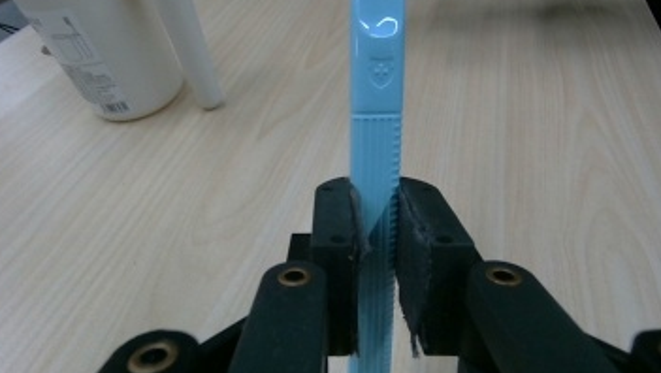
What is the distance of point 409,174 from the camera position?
231mm

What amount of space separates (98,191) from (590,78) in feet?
1.08

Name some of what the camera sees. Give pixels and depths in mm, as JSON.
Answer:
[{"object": "cup", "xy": [112, 32], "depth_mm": 251}, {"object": "toothbrush", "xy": [377, 98], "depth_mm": 82}]

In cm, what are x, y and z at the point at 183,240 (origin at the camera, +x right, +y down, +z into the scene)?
(-7.7, 2.8, 21.8)

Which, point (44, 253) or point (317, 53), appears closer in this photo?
point (44, 253)

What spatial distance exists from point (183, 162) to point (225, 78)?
9.6 centimetres

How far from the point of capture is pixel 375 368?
0.339ft

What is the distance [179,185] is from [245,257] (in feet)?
0.24

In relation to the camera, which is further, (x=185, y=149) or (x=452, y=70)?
(x=452, y=70)

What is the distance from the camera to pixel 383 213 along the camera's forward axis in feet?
0.30

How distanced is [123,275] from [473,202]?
0.598 feet

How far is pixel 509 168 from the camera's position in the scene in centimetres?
22.6

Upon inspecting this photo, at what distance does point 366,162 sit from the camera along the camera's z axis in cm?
8.7

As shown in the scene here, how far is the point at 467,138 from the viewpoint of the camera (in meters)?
0.24

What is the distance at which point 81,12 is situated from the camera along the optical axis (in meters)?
0.24

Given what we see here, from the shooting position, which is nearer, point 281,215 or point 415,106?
point 281,215

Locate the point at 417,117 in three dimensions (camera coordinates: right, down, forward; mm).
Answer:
(56, -45, 264)

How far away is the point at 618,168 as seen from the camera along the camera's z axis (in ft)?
0.71
